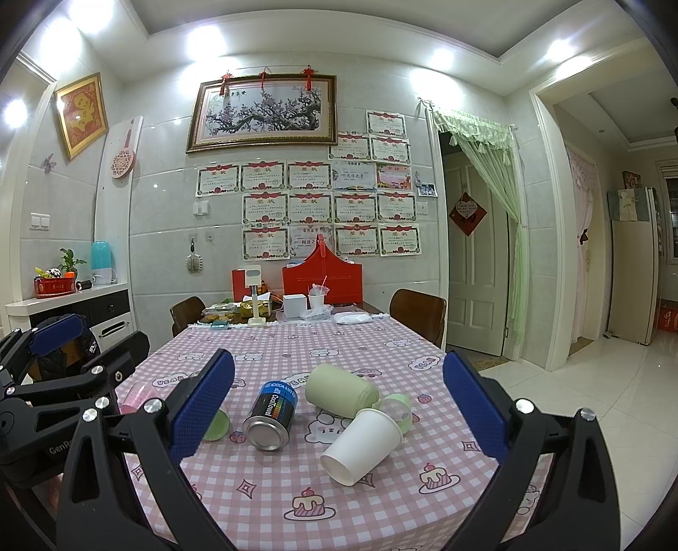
1. Estimate how far from the lens point x=373, y=215 is. Report lengths in centimetres.
156cm
2. Roughly how far is point x=187, y=301 from point x=424, y=254 in the actual scene? Report lengths in centimetres.
142cm
3. How far apart are point x=373, y=215 and point x=322, y=474 in real space, point to point? Report lengths in centimetres.
146cm
4. For this image, determine the depth of point x=187, y=301. Report lengths in centimetres.
112cm
5. How far off is point x=204, y=352 from whoever took this picture? Report lengths in centimetres.
67cm
6. how far past point x=162, y=160 is point x=525, y=212, depth-wise
Report lengths in centimetres.
46cm
7. Is point x=322, y=474 or is point x=424, y=254 the farther one from the camera?
Point x=424, y=254
